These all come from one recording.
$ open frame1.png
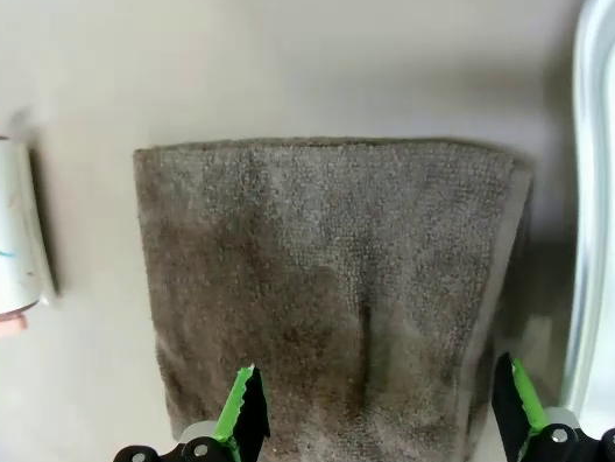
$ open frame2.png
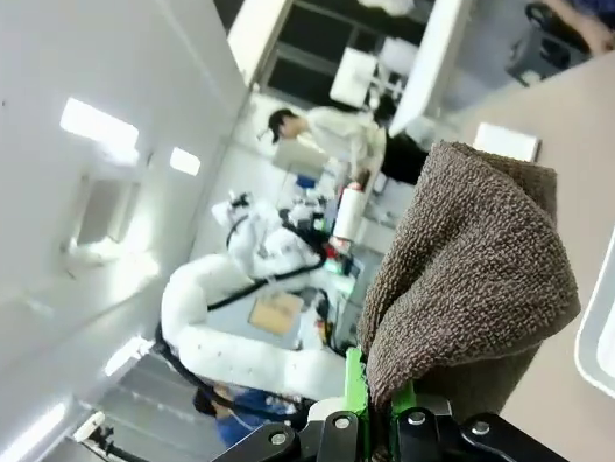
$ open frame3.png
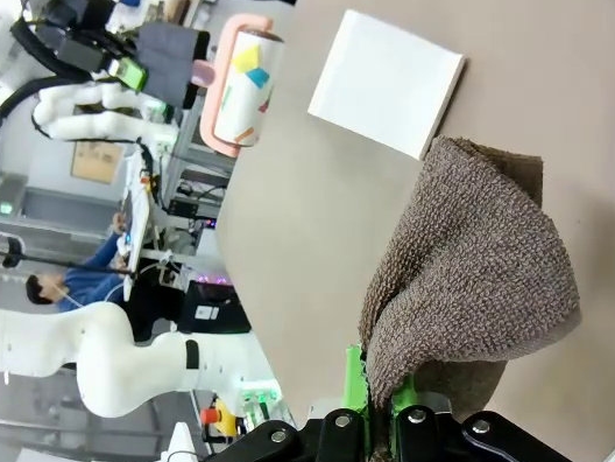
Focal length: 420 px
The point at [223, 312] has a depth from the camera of 218.2 centimetres.
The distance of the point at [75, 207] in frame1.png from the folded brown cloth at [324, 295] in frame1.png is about 16.0 centimetres.
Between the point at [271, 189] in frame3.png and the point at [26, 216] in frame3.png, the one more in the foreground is the point at [271, 189] in frame3.png.
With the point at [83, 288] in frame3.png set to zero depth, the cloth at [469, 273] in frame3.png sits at -212.0 centimetres.
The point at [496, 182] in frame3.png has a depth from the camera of 11.9 centimetres.
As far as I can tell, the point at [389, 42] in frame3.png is 34.2 centimetres from the camera.
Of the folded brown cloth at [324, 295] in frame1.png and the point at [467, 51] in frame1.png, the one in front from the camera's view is the point at [467, 51] in frame1.png.
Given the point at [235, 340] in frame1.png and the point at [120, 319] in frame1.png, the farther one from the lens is the point at [120, 319] in frame1.png.
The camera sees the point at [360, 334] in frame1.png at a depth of 15.4 centimetres.
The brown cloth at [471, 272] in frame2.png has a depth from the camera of 11.5 centimetres.
